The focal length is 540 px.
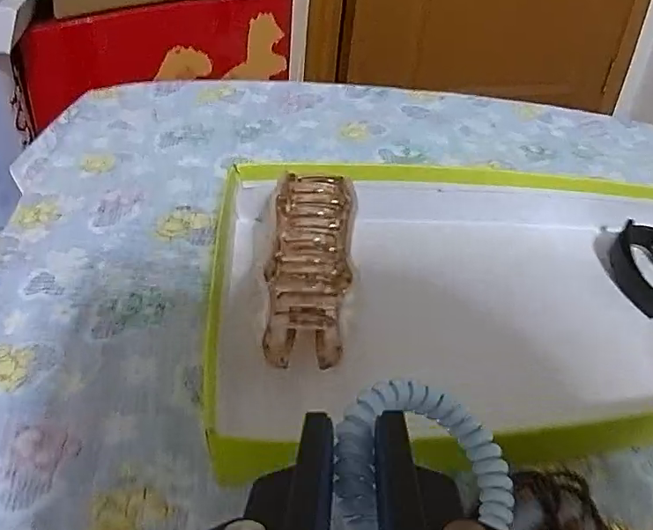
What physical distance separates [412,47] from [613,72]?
0.661 meters

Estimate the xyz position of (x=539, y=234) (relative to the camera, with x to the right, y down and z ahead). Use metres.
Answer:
(0.120, -0.018, 0.289)

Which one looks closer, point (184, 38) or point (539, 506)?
point (539, 506)

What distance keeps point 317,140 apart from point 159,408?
212 millimetres

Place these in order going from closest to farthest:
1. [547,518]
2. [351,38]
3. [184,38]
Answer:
1. [547,518]
2. [184,38]
3. [351,38]

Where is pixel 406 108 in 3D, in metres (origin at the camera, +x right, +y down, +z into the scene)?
(0.060, -0.119, 0.396)

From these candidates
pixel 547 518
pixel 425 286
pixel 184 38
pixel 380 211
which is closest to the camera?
pixel 547 518

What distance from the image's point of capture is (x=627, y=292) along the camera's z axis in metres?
0.255

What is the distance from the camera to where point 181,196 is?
11.58 inches

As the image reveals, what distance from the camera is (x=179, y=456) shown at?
180 millimetres

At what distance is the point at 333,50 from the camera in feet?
3.167

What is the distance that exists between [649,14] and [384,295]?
1.409 metres

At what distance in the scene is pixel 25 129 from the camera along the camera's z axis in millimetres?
655

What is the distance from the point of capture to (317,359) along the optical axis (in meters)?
0.212

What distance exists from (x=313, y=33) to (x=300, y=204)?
2.688 feet

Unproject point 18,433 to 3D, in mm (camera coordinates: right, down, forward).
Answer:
(-120, 64, 178)

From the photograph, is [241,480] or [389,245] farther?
[389,245]

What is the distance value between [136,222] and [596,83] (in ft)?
4.462

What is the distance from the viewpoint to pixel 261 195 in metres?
0.271

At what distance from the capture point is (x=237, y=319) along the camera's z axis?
229mm

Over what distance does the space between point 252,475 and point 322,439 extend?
7.4 centimetres

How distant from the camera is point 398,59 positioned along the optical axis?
101.2 centimetres
